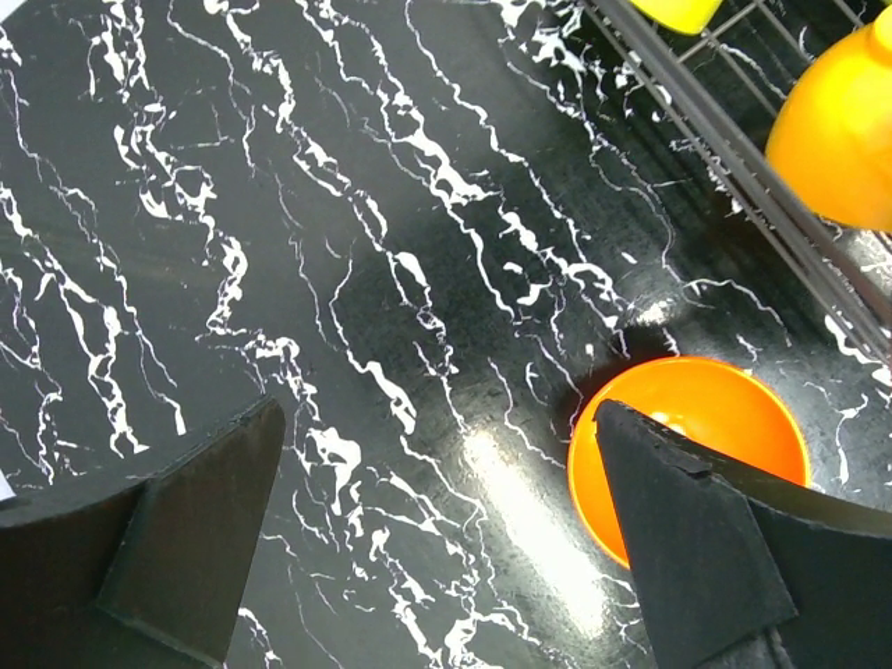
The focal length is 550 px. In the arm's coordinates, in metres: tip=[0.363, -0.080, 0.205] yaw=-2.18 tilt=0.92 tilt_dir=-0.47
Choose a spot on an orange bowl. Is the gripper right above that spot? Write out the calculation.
Orange bowl: at (704, 397)
Going straight down, the gripper lands at: (500, 383)
Offset right in the picture ≈ 0.112 m
Offset up in the picture ≈ -0.006 m
Picture right, in the arm's axes = (cos(yaw), sin(yaw)) = (cos(-2.18), sin(-2.18)) = (-0.572, -0.820)
Picture up, in the arm's axes = (-sin(yaw), cos(yaw)) = (0.820, -0.572)
Move = offset right × picture right + offset up × picture up = 0.112 × (-0.572, -0.820) + (-0.006) × (0.820, -0.572) = (-0.069, -0.088) m
Target = tip + move = (0.363, -0.080) + (-0.069, -0.088) = (0.294, -0.168) m
Distance to move = √((-0.069)² + (-0.088)²) = 0.112 m
Lined up (within 0.02 m)? 0.112 ≥ 0.02, so no
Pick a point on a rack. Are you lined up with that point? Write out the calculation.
Rack: at (775, 62)
Going straight down, the gripper lands at: (500, 383)
Offset right in the picture ≈ 0.159 m
Offset up in the picture ≈ 0.188 m
Picture right, in the arm's axes = (cos(yaw), sin(yaw)) = (cos(-2.18), sin(-2.18)) = (-0.572, -0.820)
Picture up, in the arm's axes = (-sin(yaw), cos(yaw)) = (0.820, -0.572)
Move = offset right × picture right + offset up × picture up = 0.159 × (-0.572, -0.820) + 0.188 × (0.820, -0.572) = (0.063, -0.238) m
Target = tip + move = (0.363, -0.080) + (0.063, -0.238) = (0.426, -0.318) m
Distance to move = √(0.063² + (-0.238)²) = 0.246 m
Lined up (within 0.02 m)? 0.246 ≥ 0.02, so no
